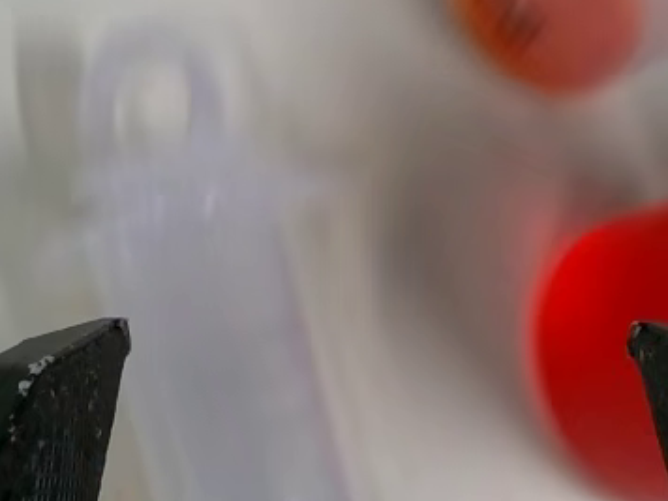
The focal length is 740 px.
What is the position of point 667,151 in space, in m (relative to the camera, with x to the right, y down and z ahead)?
(0.104, -0.031, 0.237)

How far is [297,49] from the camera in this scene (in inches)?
7.22

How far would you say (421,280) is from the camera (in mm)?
186

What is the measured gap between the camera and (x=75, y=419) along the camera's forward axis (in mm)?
82

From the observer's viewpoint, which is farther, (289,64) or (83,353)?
(289,64)

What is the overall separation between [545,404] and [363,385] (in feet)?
0.18

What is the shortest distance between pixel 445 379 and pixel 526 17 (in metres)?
0.10

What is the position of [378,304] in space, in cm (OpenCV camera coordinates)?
(1.0, 1.3, 17.8)

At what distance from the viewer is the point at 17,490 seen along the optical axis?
0.215 ft

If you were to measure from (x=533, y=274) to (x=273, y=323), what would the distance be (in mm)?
81

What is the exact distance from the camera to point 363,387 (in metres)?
0.17

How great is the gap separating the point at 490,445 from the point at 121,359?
0.369 feet

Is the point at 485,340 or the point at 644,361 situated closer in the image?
the point at 644,361

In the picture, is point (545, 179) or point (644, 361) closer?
point (644, 361)

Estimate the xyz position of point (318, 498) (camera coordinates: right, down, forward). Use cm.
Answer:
(-0.4, 5.4, 15.9)

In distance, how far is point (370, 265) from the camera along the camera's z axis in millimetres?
180

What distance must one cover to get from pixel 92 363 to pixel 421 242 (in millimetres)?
113

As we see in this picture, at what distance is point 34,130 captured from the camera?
147 mm

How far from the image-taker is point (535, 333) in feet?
0.66

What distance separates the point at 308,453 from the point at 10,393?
0.10 meters

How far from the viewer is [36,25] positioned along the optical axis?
0.15 metres
